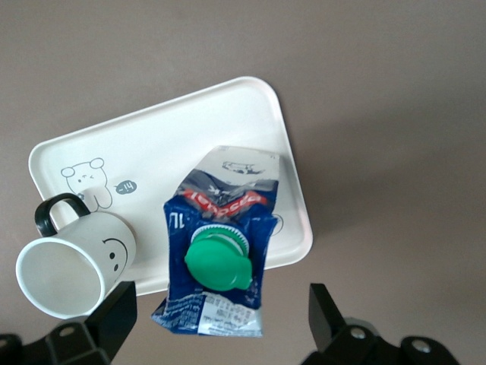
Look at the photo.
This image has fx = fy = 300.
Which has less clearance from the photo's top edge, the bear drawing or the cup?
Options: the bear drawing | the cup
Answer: the bear drawing
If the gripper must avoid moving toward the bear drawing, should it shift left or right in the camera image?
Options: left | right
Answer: right
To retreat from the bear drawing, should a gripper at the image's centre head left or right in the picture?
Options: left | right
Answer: right
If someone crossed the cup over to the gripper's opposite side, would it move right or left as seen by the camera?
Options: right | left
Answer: right
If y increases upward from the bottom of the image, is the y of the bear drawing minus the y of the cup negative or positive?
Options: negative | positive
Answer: positive
